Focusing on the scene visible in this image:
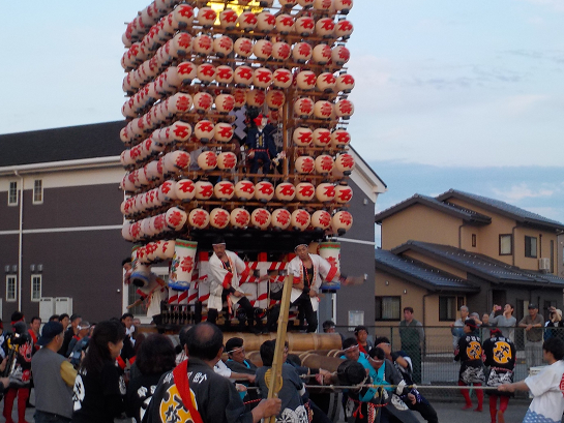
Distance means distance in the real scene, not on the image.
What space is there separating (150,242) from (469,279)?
24126 millimetres

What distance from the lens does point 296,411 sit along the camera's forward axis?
36.5 ft

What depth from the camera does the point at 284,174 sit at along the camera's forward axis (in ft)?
58.8

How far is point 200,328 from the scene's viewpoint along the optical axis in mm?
6036

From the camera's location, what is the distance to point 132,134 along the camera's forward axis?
802 inches

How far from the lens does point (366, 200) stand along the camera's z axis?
131 ft

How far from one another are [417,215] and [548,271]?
22.4ft

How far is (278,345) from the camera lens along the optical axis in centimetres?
658

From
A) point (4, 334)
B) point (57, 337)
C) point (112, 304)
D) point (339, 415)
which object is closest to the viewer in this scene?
point (57, 337)

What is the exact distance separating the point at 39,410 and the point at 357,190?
31.1 metres

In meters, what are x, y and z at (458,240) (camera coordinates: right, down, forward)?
(8.41, 1.38, 44.98)

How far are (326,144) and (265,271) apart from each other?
2692mm

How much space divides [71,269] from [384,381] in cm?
2417

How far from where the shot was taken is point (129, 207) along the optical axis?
20.4 metres

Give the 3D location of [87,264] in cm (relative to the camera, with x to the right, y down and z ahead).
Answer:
(-723, 196, 3478)

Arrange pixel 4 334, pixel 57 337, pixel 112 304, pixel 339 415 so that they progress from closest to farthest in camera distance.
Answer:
1. pixel 57 337
2. pixel 4 334
3. pixel 339 415
4. pixel 112 304

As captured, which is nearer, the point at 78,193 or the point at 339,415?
the point at 339,415

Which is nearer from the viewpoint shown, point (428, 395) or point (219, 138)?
point (219, 138)

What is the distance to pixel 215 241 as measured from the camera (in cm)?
1742

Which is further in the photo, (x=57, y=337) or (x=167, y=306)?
(x=167, y=306)

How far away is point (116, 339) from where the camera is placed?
7467 millimetres

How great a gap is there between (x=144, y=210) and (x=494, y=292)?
2498 centimetres

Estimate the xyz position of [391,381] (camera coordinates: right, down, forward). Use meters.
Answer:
(1.48, 2.29, 12.75)
